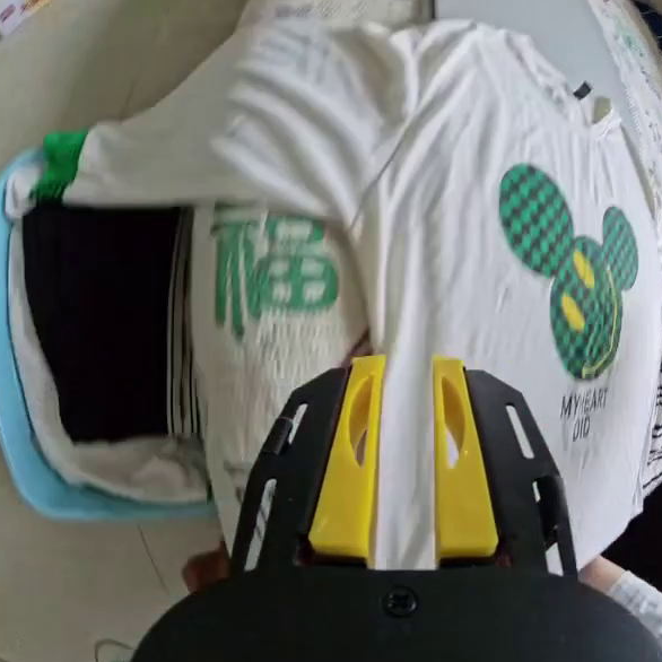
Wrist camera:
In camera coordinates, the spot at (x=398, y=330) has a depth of 21 cm.
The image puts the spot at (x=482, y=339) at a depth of 22 cm.
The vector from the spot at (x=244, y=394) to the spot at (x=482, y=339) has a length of 17 cm.
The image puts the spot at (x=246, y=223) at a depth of 20 cm.
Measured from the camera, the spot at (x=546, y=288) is 23 cm away.
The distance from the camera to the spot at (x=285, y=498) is 7 cm.
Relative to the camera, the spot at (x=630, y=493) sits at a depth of 30 cm.
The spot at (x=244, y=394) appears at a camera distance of 20 cm.
